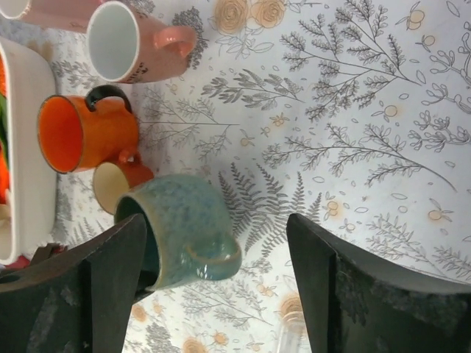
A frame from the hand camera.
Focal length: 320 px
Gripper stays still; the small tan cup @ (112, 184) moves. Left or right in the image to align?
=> Right.
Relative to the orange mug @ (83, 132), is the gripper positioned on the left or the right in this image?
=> Right.
